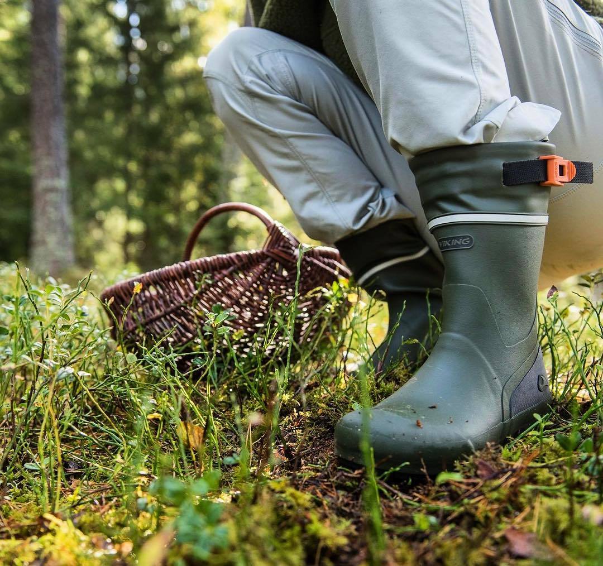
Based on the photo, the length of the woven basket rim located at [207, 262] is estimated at three hundred sixty-seven millimetres.
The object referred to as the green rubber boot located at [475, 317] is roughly three hundred eighty-eight millimetres long.
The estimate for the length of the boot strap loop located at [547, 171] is one hundred three millimetres.
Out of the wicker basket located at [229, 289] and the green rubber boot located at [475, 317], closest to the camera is the green rubber boot.
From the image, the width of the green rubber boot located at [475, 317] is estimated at one hundred nine millimetres.
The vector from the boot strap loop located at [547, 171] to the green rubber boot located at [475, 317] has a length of one hundred eighty-eight millimetres.
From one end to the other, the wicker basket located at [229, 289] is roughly three hundred sixty-nine millimetres.
